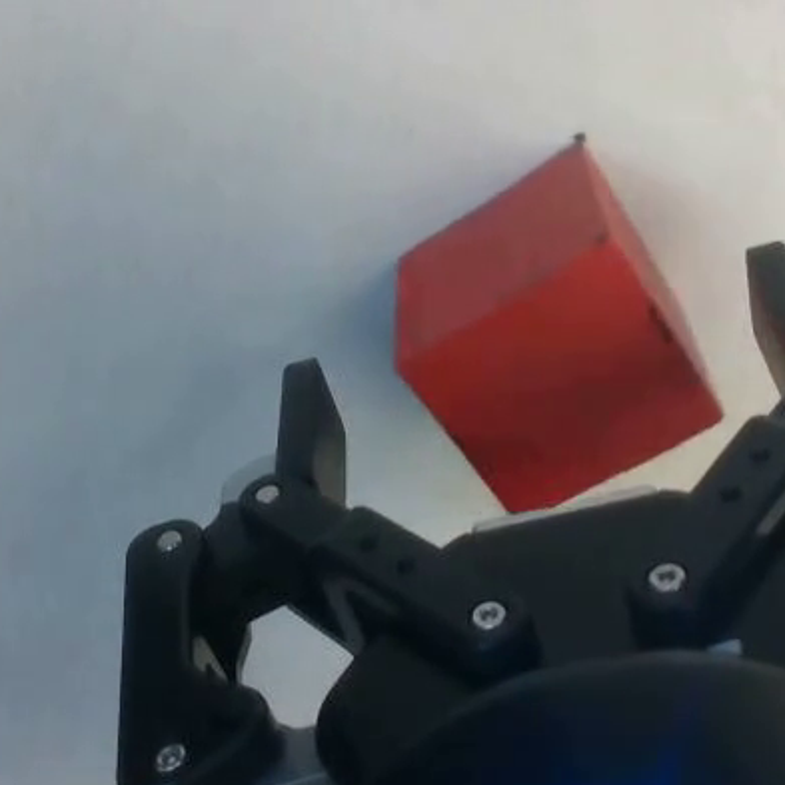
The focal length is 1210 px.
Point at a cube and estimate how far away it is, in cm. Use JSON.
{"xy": [556, 330], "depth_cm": 22.9}
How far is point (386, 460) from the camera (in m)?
0.310
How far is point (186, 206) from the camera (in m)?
0.272
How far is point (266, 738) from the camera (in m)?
0.155
